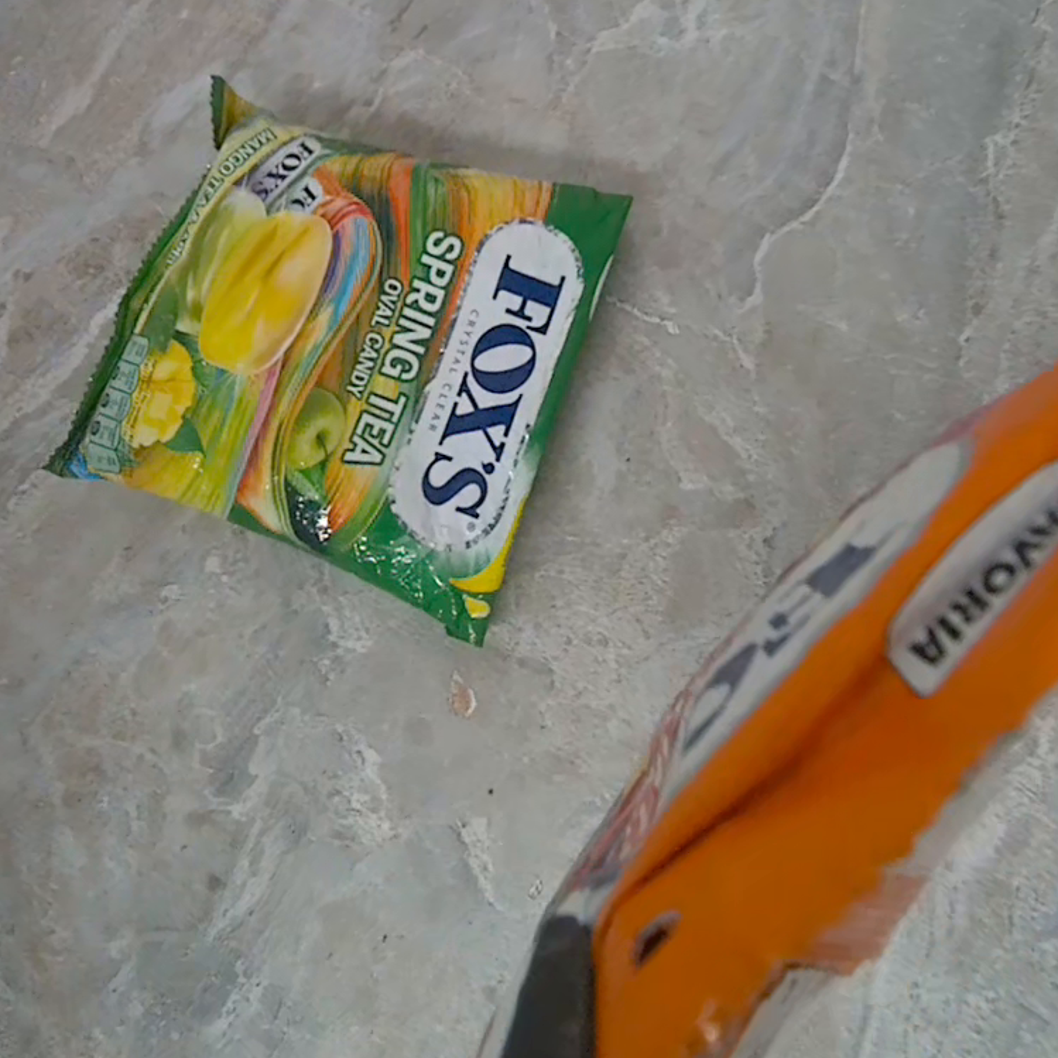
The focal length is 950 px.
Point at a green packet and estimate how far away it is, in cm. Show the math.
Pixel: (331, 375)
Endpoints: (272, 535), (400, 154)
Apparent size = √((400 - 272)² + (535 - 154)²) = 402 px
True size ≈ 11.7 cm
Depth = focal length × true size / apparent size = 950 × 11.7 / 402 = 27.6 cm
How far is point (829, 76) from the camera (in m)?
0.330
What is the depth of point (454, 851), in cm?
27.4
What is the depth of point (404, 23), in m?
0.361
